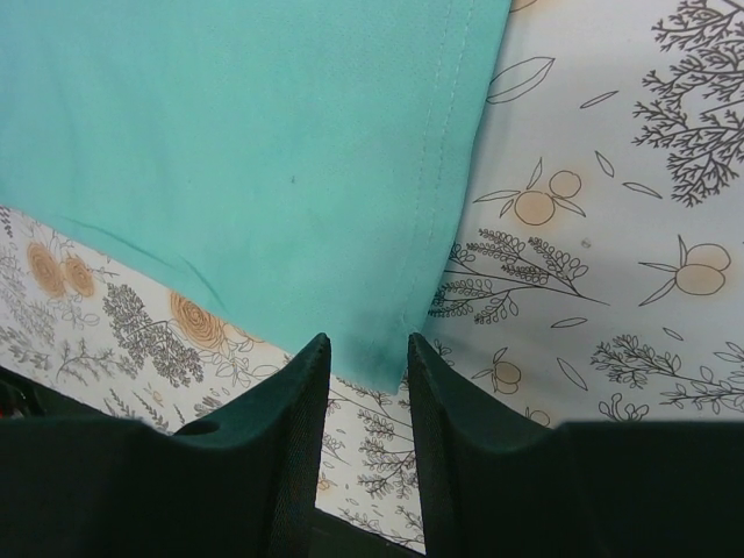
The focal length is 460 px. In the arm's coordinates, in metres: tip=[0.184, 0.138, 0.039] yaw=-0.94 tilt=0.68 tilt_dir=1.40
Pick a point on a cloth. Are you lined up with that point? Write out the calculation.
Cloth: pixel (262, 154)
Where the gripper would land, going straight down: (404, 310)
Error right in the picture ≈ -0.063 m
Error up in the picture ≈ 0.053 m
Picture right, in the arm's axes = (cos(yaw), sin(yaw)) = (cos(-0.94), sin(-0.94)) = (0.590, -0.808)
Picture up, in the arm's axes = (-sin(yaw), cos(yaw)) = (0.808, 0.590)
Move = error right × picture right + error up × picture up = -0.063 × (0.590, -0.808) + 0.053 × (0.808, 0.590) = (0.006, 0.082) m
New position = tip + move = (0.184, 0.138) + (0.006, 0.082) = (0.190, 0.220) m
Distance to move = √(0.006² + 0.082²) = 0.082 m
Lined up (within 0.02 m)? 0.082 ≥ 0.02, so no
